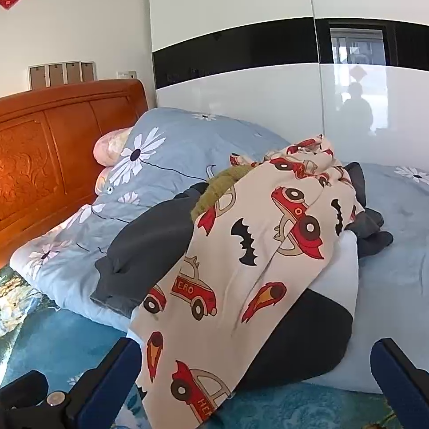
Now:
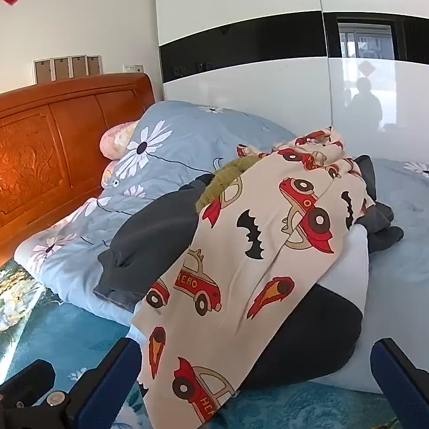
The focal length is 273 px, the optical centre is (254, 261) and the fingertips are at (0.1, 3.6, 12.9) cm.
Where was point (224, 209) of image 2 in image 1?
[219, 217]
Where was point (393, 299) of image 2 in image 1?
[383, 302]
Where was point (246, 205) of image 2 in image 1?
[240, 214]
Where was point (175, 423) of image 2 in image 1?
[174, 424]
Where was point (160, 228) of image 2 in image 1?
[156, 235]
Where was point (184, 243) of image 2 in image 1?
[180, 250]
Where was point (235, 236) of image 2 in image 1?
[229, 244]
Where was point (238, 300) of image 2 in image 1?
[233, 305]
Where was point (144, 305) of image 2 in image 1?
[141, 310]
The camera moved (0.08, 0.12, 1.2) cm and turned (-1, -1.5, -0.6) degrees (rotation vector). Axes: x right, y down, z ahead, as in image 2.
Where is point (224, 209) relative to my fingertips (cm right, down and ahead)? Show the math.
Match in image 1: (219, 217)
Lens distortion: small
Without the rotation = (219, 217) rotated by (1, 1.5, 0.6) degrees = (227, 212)
Parallax in x = 227 − 224 = 3 px, too small to triangulate
Depth by eye ≈ 26.8 cm
Right of the camera = (x − centre x) × depth / focal length = (224 − 254) × 26.8 / 273 = -2.9 cm
Down from the camera = (y − centre y) × depth / focal length = (209 − 261) × 26.8 / 273 = -5.1 cm
Offset = (right, down, depth) − fingertips = (-2.9, -5.1, 26.8) − (0.1, 3.6, 12.9) = (-3.0, -8.7, 13.9) cm
Is that point where the fingertips would close? no
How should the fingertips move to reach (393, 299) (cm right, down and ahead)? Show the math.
Match in image 1: (383, 302)
Lens distortion: too large to triangulate
Depth by eye ≈ 31.9 cm
Right of the camera ≈ 18.1 cm
Down from the camera ≈ 4.9 cm
Offset = (right, down, depth) − fingertips = (18.1, 4.9, 31.9) − (0.1, 3.6, 12.9) = (18.0, 1.3, 19.0) cm
Is that point where the fingertips would close? no
